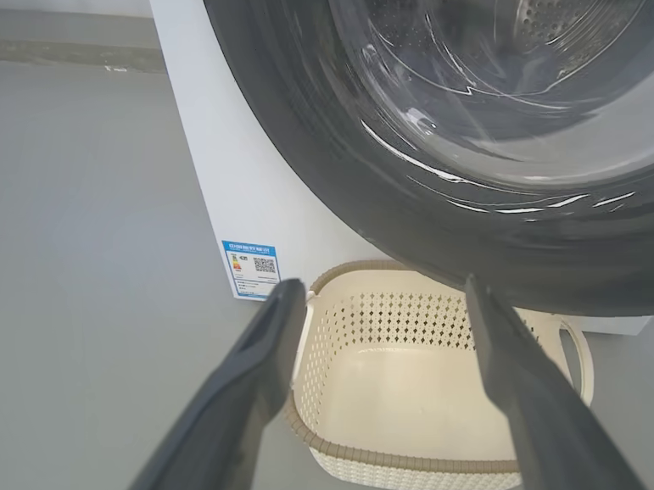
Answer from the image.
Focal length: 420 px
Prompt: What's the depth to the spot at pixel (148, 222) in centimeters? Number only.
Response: 72.9

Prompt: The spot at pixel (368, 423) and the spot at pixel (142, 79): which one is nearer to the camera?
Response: spot at pixel (368, 423)

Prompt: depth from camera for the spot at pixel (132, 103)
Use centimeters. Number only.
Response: 96.8

